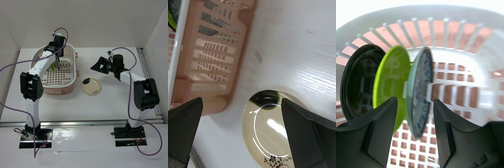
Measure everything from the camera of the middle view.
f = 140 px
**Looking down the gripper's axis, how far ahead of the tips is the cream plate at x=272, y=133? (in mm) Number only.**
15

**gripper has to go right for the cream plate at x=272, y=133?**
yes

